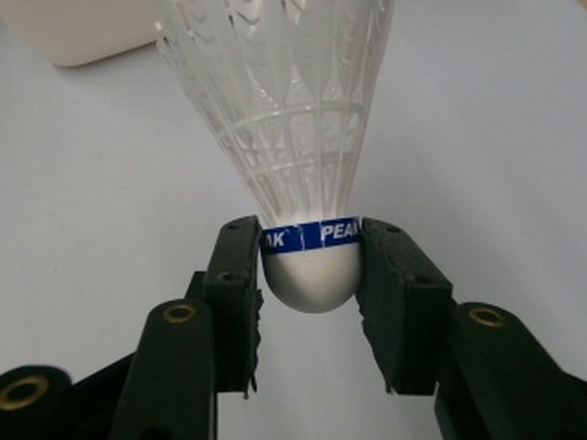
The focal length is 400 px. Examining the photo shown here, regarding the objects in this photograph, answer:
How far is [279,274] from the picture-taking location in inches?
3.70

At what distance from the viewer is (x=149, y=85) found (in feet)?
0.864

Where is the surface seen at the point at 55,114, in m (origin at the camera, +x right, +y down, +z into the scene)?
(-0.158, -0.070, 0.255)

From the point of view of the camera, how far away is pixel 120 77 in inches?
10.51

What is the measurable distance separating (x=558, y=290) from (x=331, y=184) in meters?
0.179

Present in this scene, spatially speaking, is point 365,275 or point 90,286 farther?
point 90,286

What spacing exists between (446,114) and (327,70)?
0.197m

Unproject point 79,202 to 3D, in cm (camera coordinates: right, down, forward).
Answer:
(-12.7, -1.0, 22.9)

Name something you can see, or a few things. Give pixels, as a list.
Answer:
- mesh skirt (285, 101)

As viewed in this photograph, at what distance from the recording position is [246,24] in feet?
0.252

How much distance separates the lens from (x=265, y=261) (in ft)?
0.321

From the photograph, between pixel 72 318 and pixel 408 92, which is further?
pixel 408 92

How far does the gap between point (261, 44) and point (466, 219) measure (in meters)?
0.183

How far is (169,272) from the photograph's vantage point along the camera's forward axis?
0.211m

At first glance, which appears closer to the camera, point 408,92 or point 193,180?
point 193,180

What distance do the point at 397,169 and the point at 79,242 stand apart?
188 mm

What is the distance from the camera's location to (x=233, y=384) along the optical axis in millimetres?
77

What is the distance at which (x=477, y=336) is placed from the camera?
0.213ft
